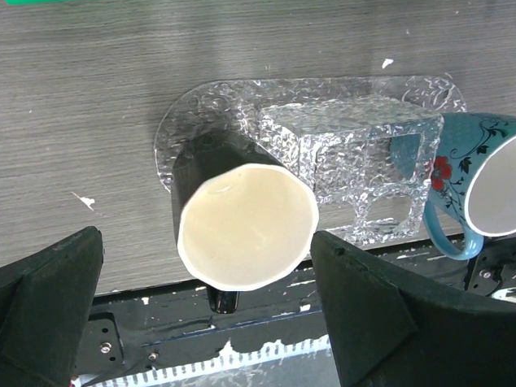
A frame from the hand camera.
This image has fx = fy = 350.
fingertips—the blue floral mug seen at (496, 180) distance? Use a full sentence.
The gap between the jaw tips and the blue floral mug seen at (496, 180) is about 0.266 metres.
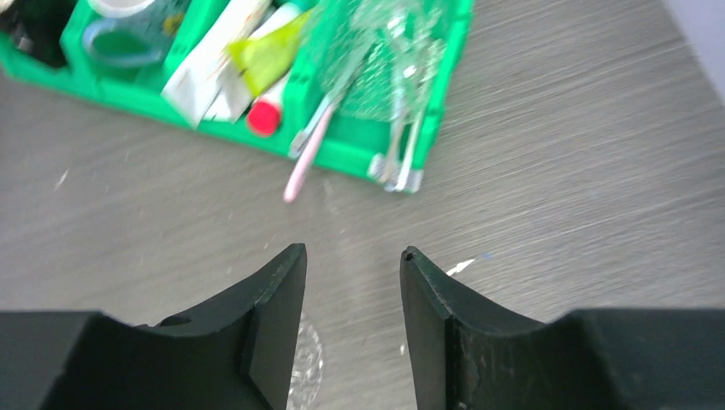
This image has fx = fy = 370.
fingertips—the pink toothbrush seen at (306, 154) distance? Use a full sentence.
The gap between the jaw tips and the pink toothbrush seen at (306, 154) is about 0.178 metres.
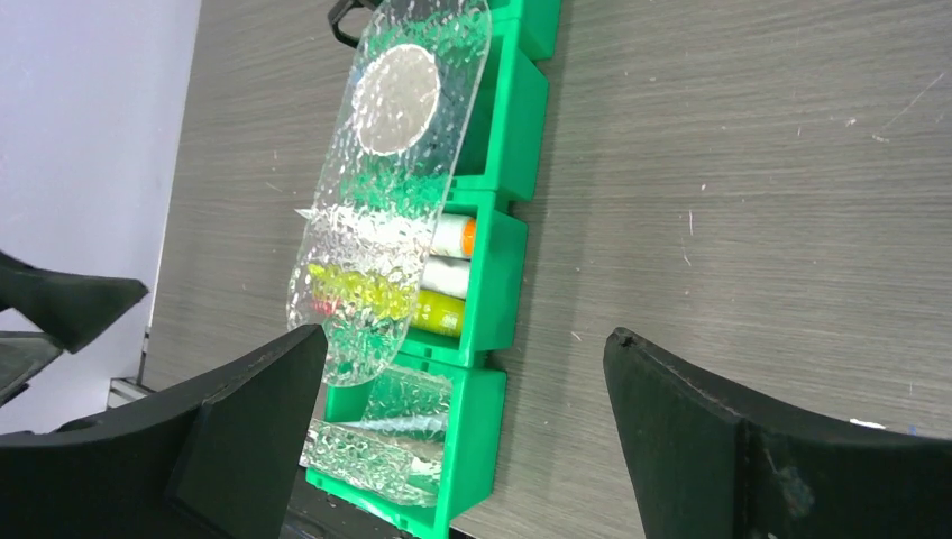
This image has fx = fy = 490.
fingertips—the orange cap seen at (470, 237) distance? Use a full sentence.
The gap between the jaw tips and the orange cap seen at (470, 237) is about 0.203 metres.
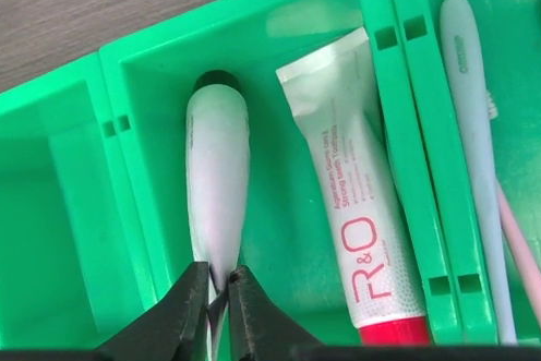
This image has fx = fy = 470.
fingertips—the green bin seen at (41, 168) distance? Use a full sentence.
The gap between the jaw tips and the green bin seen at (41, 168) is about 0.208 metres.
